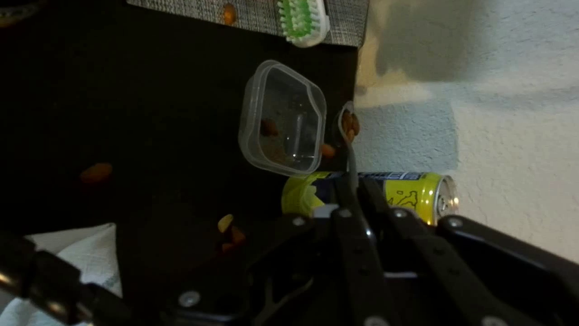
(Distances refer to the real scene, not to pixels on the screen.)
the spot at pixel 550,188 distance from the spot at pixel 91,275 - 34.3 centimeters
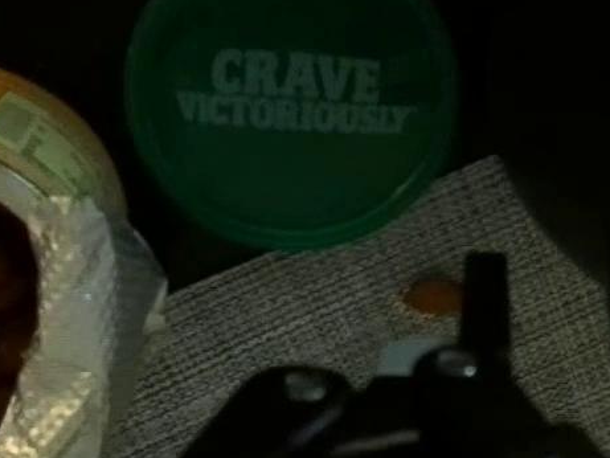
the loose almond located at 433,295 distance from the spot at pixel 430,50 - 7.3 centimeters
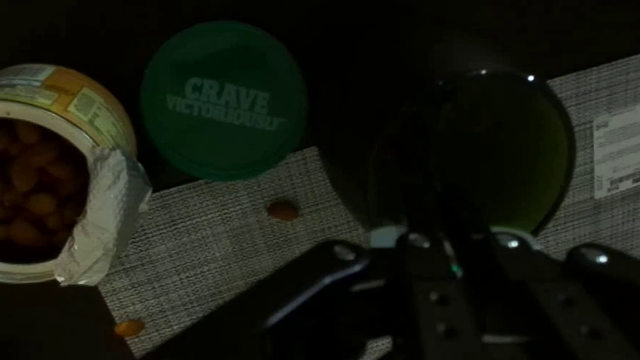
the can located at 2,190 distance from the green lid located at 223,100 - 10.9 centimeters
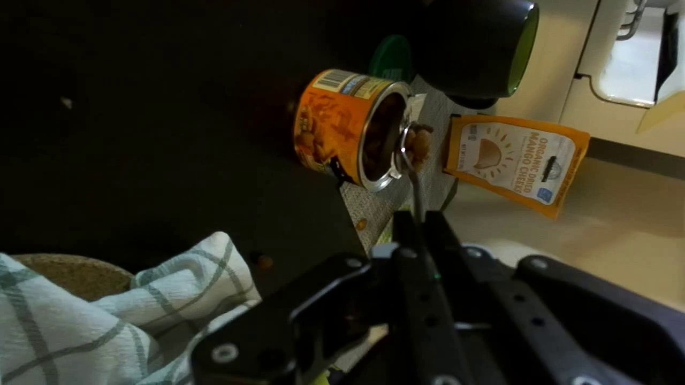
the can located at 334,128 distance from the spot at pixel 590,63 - 58.1 centimeters
